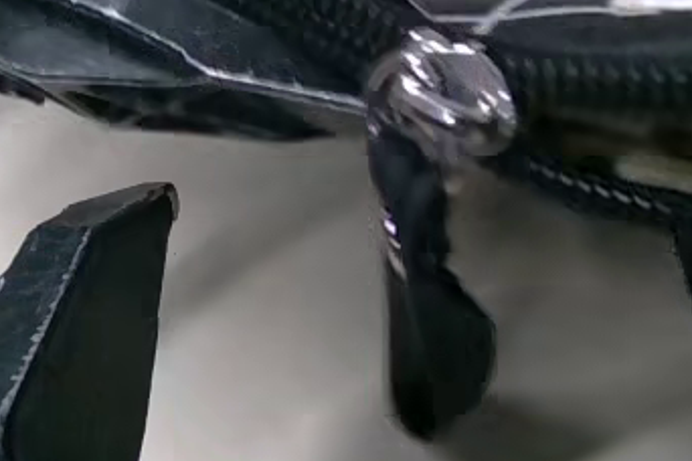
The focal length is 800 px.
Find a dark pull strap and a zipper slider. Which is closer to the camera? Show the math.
Dark pull strap: pixel (434, 334), depth ≈ 8.9 cm
Zipper slider: pixel (434, 96), depth ≈ 6.8 cm
Depths: 6.8 < 8.9
Closer: zipper slider
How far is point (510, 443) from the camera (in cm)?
12.1
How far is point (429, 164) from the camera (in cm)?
7.1
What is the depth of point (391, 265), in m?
0.08
